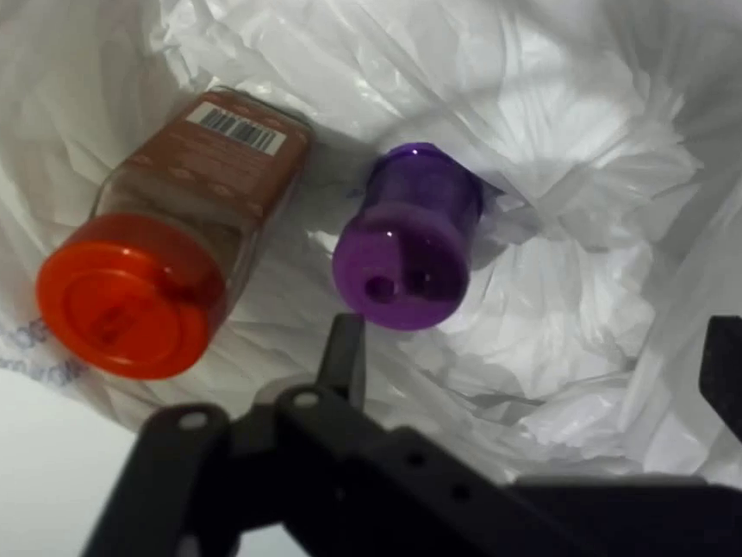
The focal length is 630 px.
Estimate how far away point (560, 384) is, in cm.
28.7
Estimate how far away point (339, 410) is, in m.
0.112
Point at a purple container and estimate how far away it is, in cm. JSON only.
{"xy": [415, 228], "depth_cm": 19.2}
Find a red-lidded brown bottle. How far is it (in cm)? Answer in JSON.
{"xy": [131, 297], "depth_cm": 15.2}
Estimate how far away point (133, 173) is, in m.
0.170
